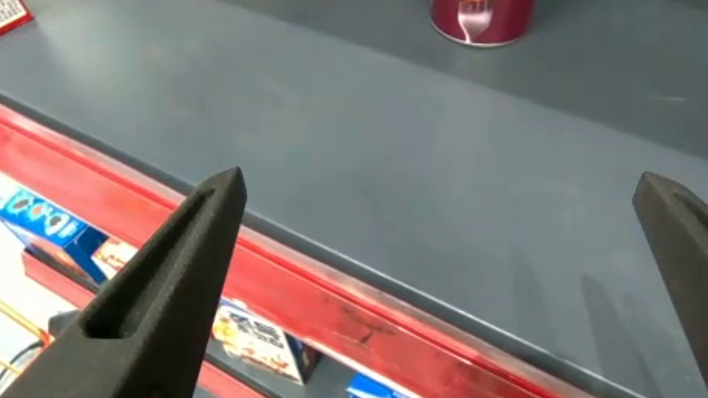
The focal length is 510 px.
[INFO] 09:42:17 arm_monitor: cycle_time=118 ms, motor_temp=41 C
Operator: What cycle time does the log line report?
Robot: 118 ms
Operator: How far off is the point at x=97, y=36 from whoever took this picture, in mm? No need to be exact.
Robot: 332
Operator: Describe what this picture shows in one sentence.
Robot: Two dark gripper fingers are spread apart over a grey shelf with a red front edge, with a dark red can near the top and colourful boxes on a lower level.
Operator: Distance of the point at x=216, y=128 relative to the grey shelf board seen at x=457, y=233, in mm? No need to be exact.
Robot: 138
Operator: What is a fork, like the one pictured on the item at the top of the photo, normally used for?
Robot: It is used for picking up food and eating it.
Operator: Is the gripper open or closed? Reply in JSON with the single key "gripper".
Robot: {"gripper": "open"}
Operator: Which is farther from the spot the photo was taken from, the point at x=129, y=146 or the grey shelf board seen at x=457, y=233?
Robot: point at x=129, y=146
